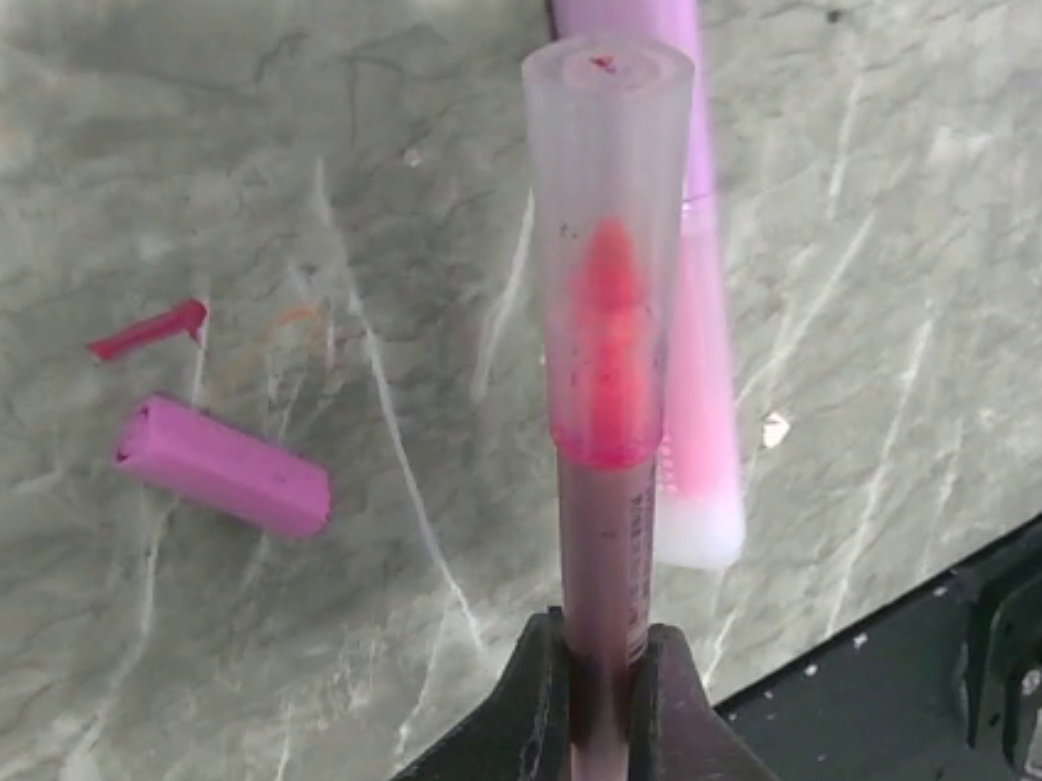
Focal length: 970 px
the pink pen seen at (604, 97) to the pink cap seen at (178, 449) straight line:
95 millimeters.
